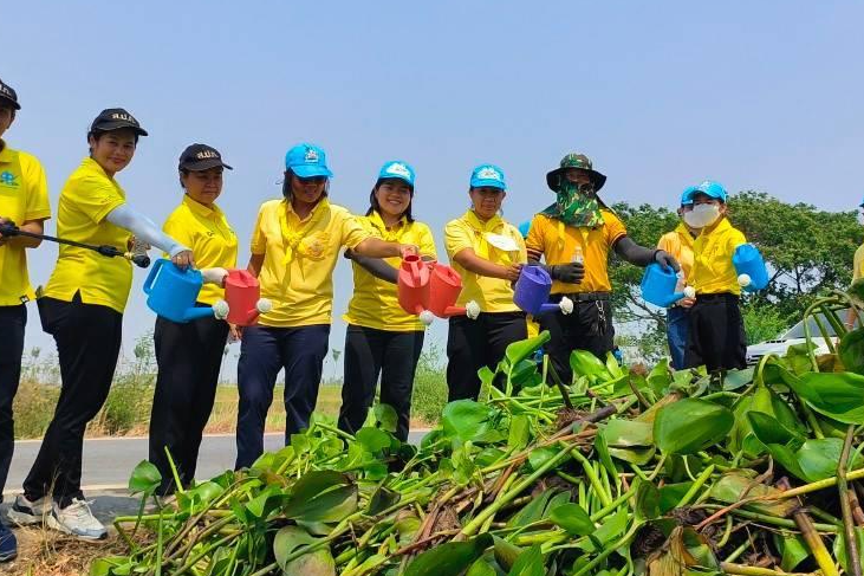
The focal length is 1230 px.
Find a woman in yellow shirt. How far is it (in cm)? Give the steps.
Pixel: (86, 319)
Endpoints: (53, 525), (119, 108)
Size in the image = sqrt((119 - 53)^2 + (525 - 108)^2) = 422 px
Real size ≈ 168.1 cm
Depth = focal length * real size / size in the image = 1230 * 168.1 / 422 = 490.0 cm
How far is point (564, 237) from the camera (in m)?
7.086
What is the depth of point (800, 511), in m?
2.257
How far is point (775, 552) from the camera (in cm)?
226.6
